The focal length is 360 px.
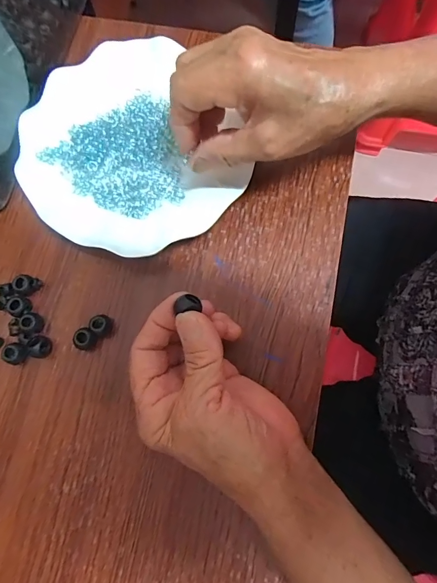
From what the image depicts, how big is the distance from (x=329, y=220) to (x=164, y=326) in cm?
15.7

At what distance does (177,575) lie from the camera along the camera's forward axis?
0.220 metres

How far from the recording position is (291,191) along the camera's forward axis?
0.287 m

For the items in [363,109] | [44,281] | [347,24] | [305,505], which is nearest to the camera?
[305,505]

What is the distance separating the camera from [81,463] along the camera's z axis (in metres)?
0.243

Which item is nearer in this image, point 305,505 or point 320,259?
point 305,505

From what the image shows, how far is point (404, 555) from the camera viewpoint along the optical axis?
0.335 meters

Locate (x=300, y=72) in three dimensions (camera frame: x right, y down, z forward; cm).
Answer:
(4.4, -11.9, 19.3)

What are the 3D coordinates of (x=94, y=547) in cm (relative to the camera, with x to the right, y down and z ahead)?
(-7.9, 16.3, 22.8)

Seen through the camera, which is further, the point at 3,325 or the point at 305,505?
the point at 3,325

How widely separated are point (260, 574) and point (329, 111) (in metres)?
0.279

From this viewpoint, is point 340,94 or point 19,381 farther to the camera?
point 19,381

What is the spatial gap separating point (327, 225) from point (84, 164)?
0.653ft

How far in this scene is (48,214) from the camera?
0.266 metres

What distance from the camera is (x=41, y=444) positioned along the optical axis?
0.244 m

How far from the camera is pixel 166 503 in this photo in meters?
0.232

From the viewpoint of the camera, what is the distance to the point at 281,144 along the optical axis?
8.33 inches

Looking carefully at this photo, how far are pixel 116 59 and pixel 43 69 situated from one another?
0.065 metres

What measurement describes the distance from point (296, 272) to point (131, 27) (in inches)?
11.29

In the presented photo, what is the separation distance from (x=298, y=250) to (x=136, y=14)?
4.048 feet

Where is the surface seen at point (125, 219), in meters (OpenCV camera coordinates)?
(-0.071, -0.055, 0.274)

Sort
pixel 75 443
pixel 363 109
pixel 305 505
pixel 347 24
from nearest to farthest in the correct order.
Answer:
1. pixel 305 505
2. pixel 363 109
3. pixel 75 443
4. pixel 347 24

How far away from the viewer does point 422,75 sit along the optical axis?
212mm
